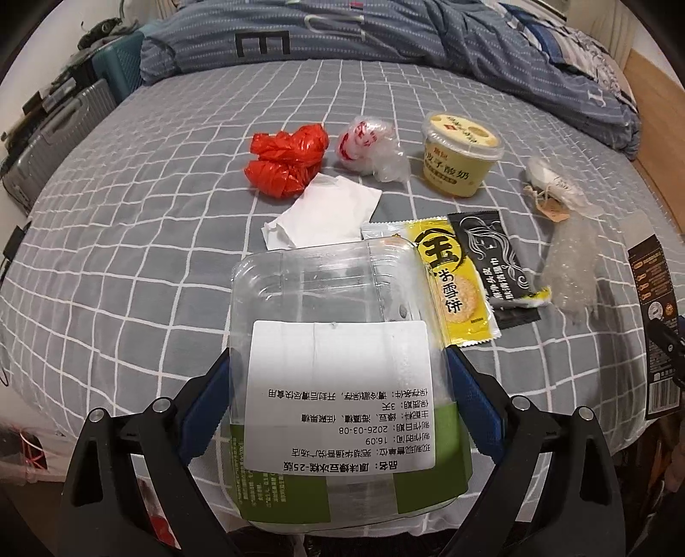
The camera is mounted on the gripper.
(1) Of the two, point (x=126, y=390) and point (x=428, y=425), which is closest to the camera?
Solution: point (x=428, y=425)
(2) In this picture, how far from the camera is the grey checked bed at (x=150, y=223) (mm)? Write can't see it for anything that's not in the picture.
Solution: 213 mm
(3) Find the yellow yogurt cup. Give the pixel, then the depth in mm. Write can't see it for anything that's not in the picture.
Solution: (x=460, y=159), 200 mm
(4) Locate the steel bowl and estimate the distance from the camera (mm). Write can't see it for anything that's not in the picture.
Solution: can't see it
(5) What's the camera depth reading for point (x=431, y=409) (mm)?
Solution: 86 mm
